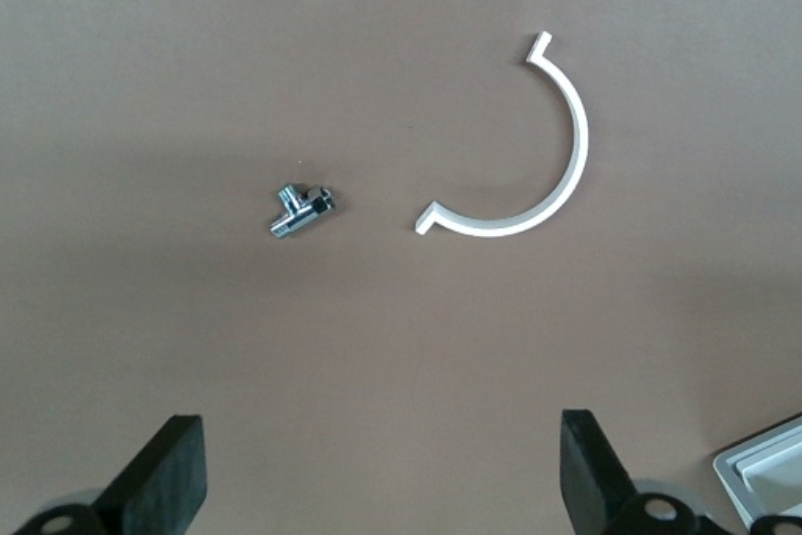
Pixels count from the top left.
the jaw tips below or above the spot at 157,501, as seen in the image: above
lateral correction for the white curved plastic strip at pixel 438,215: right
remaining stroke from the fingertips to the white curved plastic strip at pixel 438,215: 35.3 centimetres
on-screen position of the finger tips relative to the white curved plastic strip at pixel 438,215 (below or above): below
